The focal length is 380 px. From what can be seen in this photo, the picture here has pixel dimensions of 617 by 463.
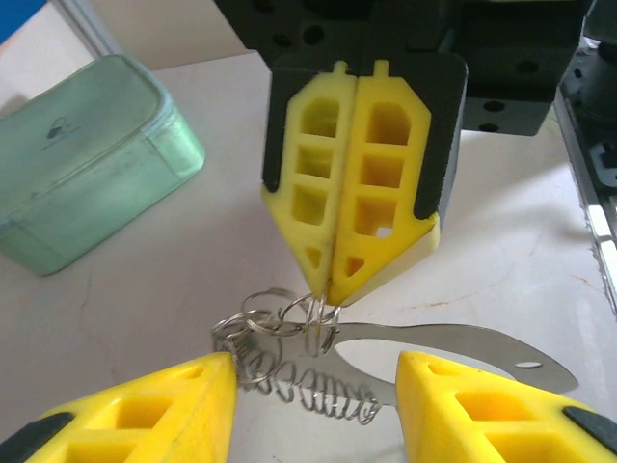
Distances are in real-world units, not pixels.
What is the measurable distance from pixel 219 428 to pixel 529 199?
13.10 inches

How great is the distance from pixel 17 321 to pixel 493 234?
489 mm

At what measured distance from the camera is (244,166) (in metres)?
0.456

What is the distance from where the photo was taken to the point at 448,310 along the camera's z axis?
0.292 metres

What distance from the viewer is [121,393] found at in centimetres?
7.3

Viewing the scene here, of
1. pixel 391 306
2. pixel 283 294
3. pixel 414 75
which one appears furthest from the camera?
pixel 283 294

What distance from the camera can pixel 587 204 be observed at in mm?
312

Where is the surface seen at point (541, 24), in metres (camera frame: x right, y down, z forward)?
(0.063, -0.056, 0.102)

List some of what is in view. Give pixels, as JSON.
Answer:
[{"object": "flat metal tag", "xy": [463, 352]}, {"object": "wire coil", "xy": [328, 395]}, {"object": "keyring", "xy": [315, 319]}]

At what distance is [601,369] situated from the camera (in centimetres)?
24.4

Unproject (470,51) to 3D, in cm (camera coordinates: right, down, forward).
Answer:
(4.7, -5.2, 10.9)

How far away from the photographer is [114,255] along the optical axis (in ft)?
1.401

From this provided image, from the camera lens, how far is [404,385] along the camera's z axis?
87 millimetres

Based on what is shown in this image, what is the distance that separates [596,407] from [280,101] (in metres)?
0.269

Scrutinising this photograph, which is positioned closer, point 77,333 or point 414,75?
point 414,75

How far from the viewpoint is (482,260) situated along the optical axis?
1.008 feet

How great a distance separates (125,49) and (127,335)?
634mm

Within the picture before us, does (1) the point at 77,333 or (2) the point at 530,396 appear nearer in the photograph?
(2) the point at 530,396
